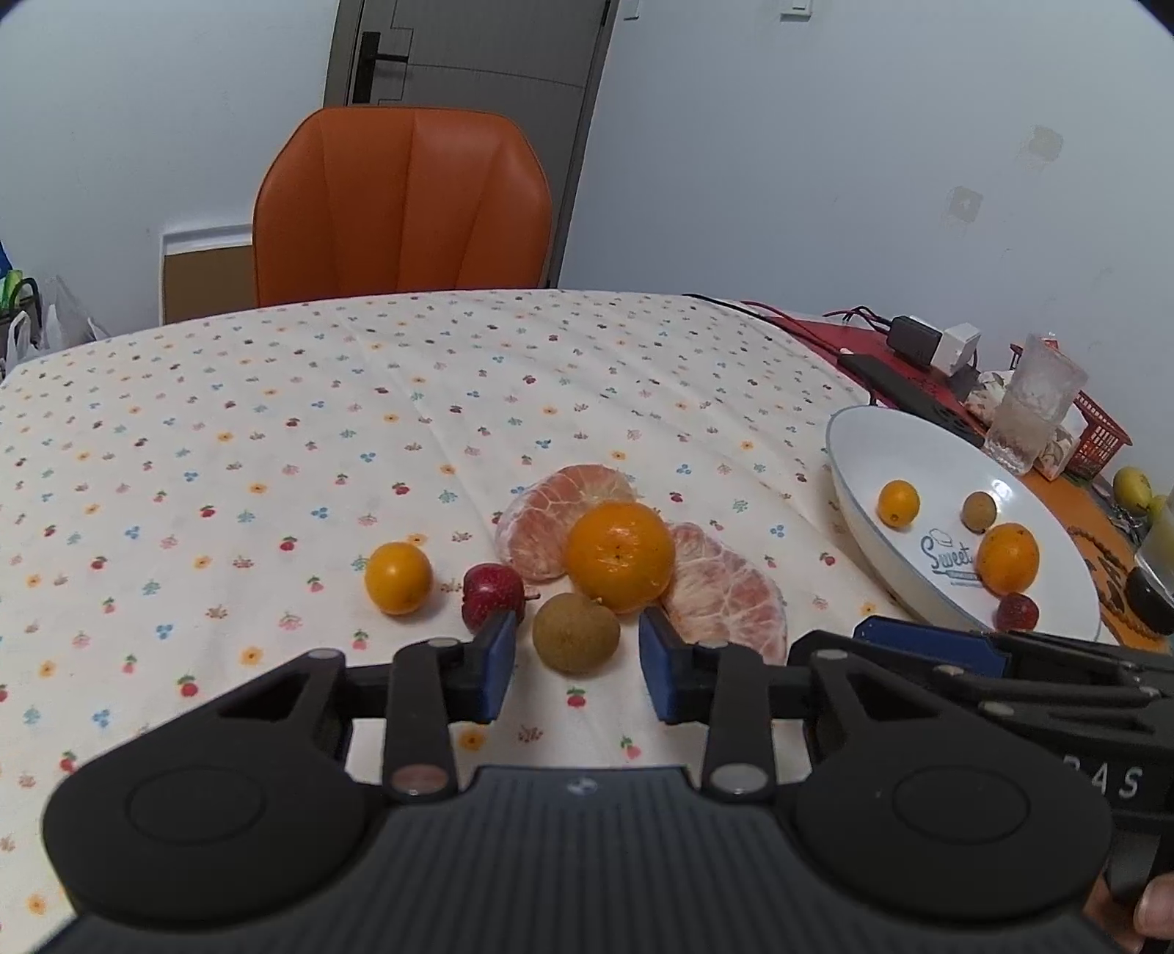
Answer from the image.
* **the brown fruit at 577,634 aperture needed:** 3 cm
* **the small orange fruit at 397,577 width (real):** 2 cm
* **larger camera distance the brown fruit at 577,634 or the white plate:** the white plate
